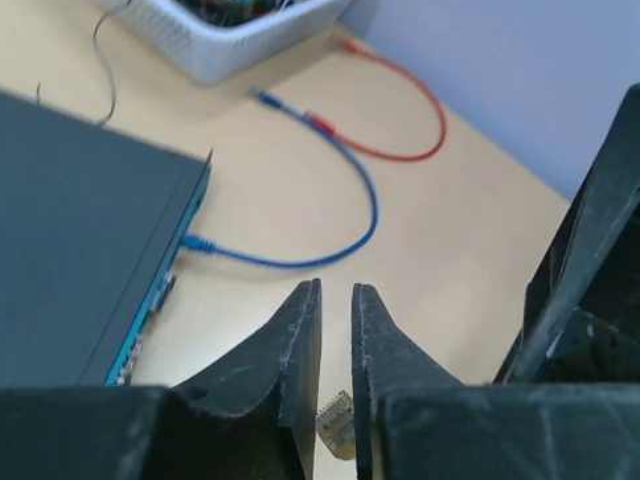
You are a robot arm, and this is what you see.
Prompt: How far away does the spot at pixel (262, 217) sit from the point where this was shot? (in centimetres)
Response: about 54.6 centimetres

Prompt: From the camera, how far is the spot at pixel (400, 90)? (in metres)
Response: about 0.749 metres

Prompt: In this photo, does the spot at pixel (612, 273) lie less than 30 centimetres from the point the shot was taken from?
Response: yes

